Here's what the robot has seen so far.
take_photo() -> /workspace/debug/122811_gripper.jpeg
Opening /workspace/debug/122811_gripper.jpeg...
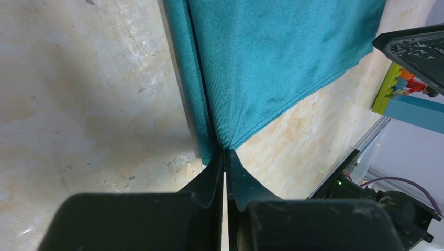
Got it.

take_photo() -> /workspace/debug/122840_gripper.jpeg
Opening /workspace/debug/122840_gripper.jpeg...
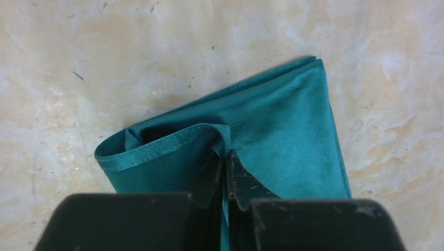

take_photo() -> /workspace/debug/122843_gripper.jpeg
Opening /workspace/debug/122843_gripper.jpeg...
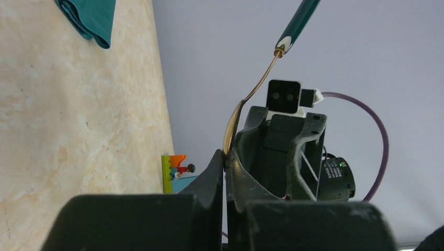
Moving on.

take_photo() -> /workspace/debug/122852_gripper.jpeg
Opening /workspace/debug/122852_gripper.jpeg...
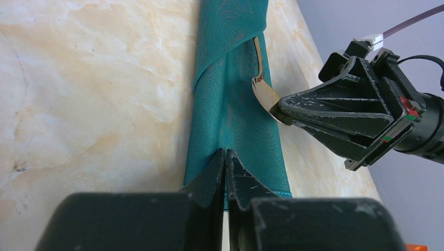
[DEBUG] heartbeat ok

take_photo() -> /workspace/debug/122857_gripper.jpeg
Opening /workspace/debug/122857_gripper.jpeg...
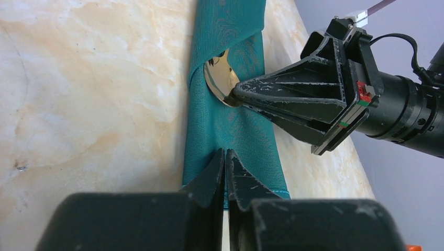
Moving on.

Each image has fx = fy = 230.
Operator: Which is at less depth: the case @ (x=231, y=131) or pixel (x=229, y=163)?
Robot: pixel (x=229, y=163)
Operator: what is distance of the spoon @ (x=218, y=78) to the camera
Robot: 7 inches
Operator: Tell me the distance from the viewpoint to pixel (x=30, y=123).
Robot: 4 inches
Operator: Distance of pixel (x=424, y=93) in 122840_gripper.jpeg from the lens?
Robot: 7 inches
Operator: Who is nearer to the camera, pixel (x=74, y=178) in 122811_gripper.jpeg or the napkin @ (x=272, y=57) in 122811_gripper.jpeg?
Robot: pixel (x=74, y=178) in 122811_gripper.jpeg
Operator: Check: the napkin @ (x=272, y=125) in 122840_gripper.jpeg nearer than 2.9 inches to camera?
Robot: no
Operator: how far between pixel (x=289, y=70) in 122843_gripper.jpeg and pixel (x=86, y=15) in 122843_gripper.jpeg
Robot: 22 inches
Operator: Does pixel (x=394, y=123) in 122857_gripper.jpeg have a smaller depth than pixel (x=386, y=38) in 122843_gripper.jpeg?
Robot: yes
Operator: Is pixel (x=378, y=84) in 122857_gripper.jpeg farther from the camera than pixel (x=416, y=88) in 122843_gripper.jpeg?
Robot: no
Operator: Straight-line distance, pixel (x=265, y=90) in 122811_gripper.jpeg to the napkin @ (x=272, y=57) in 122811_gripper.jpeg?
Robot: 1 inch
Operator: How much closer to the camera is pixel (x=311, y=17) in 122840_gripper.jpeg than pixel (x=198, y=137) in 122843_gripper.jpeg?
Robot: 24 inches
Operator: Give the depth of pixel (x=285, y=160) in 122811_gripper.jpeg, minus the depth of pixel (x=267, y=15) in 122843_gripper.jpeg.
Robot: -17 inches
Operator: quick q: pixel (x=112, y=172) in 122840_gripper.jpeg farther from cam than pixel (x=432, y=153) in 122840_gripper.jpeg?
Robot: no
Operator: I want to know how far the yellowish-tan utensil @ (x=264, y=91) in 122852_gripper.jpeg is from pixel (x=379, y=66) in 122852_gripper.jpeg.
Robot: 5 inches
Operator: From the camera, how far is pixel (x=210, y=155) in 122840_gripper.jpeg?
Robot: 6 inches
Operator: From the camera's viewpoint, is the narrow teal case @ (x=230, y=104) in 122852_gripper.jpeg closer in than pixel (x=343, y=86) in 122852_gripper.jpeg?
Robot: yes
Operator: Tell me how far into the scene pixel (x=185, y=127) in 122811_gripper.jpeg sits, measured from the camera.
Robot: 5 inches
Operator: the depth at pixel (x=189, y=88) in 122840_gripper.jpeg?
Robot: 6 inches
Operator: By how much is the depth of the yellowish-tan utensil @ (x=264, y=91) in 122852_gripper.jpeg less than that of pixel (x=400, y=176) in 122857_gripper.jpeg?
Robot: 11 inches
